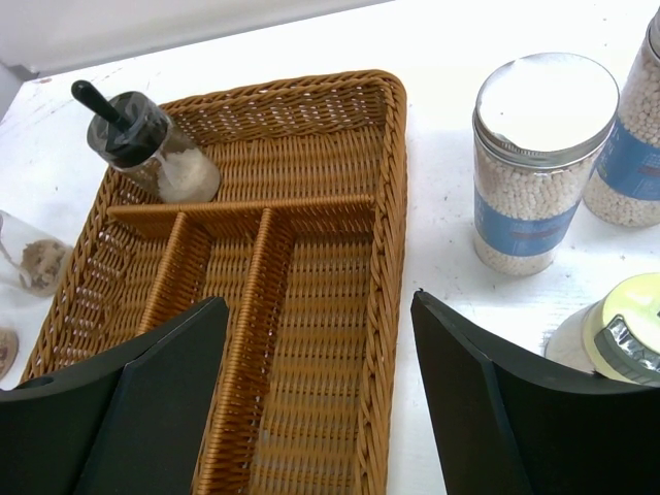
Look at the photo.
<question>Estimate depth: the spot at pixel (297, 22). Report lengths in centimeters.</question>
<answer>50.6 centimeters.</answer>
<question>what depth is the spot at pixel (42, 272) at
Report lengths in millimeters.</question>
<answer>416 millimeters.</answer>
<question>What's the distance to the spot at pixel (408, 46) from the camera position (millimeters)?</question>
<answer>428 millimeters.</answer>
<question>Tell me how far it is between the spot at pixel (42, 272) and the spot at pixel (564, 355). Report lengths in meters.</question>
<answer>0.472 meters.</answer>
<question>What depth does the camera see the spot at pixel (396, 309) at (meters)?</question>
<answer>0.295 meters.</answer>
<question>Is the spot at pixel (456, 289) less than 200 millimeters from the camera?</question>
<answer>No.</answer>
